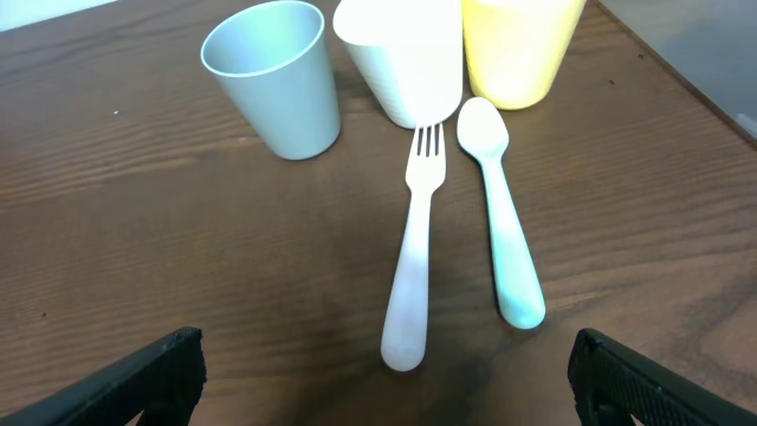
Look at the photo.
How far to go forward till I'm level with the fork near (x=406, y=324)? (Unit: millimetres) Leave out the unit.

77

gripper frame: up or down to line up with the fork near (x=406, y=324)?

down

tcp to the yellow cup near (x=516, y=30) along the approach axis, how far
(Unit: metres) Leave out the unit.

0.170

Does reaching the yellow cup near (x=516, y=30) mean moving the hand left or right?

right

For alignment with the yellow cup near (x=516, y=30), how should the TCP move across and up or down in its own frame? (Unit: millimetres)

right: 77, up: 70

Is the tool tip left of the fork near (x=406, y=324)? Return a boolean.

true

